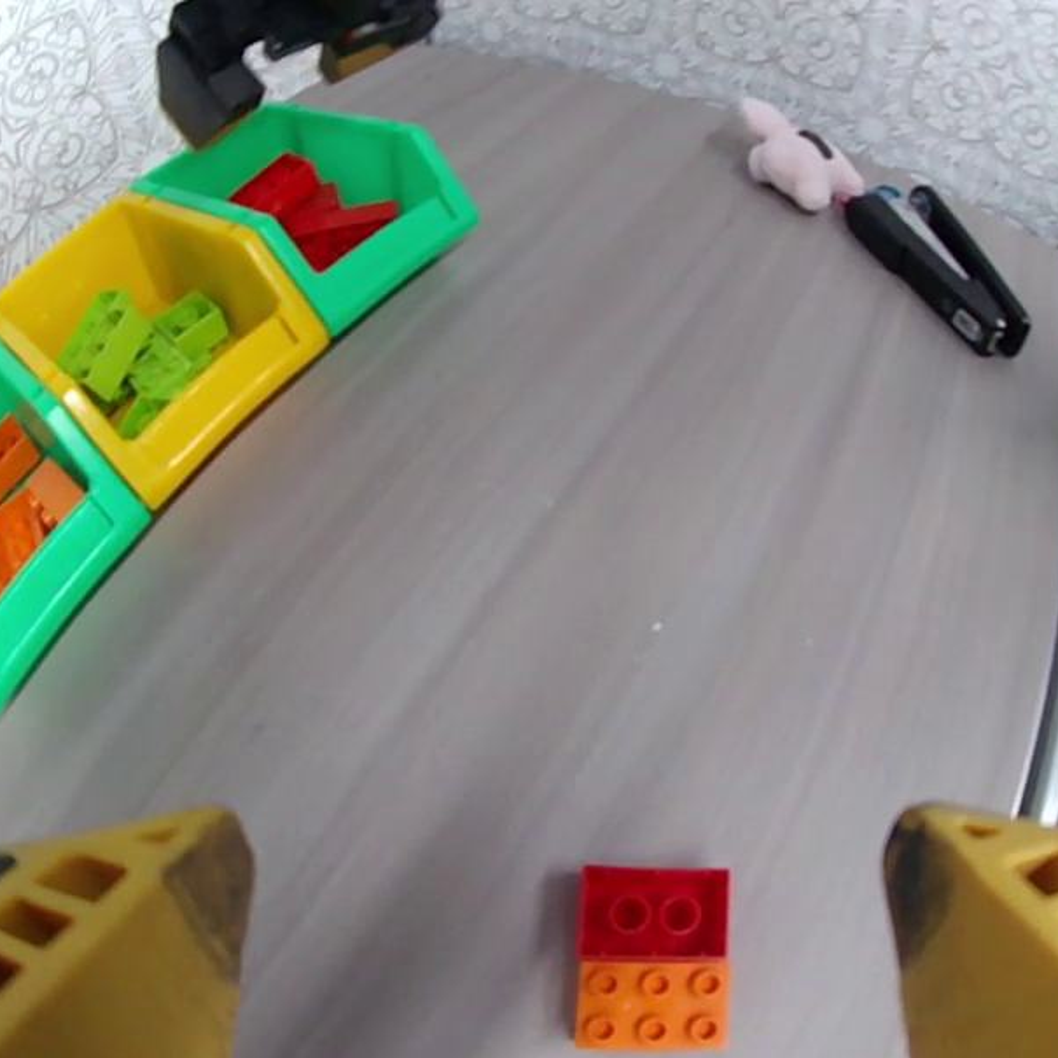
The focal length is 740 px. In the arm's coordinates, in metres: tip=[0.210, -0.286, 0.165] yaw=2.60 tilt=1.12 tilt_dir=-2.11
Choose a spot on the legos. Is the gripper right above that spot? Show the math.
Legos: pixel (654, 910)
Going straight down, the gripper lands at: (558, 929)
Offset right in the picture ≈ 0.031 m
Offset up in the picture ≈ 0.006 m
Picture right, in the arm's axes = (cos(yaw), sin(yaw)) = (cos(2.60), sin(2.60)) = (-0.857, 0.516)
Picture up, in the arm's axes = (-sin(yaw), cos(yaw)) = (-0.516, -0.857)
Move = offset right · picture right + offset up · picture up = 0.031 · (-0.857, 0.516) + 0.006 · (-0.516, -0.857) = (-0.030, 0.011) m
Target = tip + move = (0.210, -0.286) + (-0.030, 0.011) = (0.180, -0.275) m
Distance to move = √((-0.030)² + 0.011²) = 0.032 m
Lined up (within 0.02 m)? 0.032 ≥ 0.02, so no
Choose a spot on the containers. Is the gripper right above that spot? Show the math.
Containers: pixel (215, 418)
Going straight down, the gripper lands at: (558, 929)
Offset right in the picture ≈ -0.150 m
Offset up in the picture ≈ 0.196 m
Picture right, in the arm's axes = (cos(yaw), sin(yaw)) = (cos(2.60), sin(2.60)) = (-0.857, 0.516)
Picture up, in the arm's axes = (-sin(yaw), cos(yaw)) = (-0.516, -0.857)
Move = offset right · picture right + offset up · picture up = -0.150 · (-0.857, 0.516) + 0.196 · (-0.516, -0.857) = (0.027, -0.245) m
Target = tip + move = (0.210, -0.286) + (0.027, -0.245) = (0.237, -0.531) m
Distance to move = √(0.027² + (-0.245)²) = 0.246 m
Lined up (within 0.02 m)? 0.246 ≥ 0.02, so no
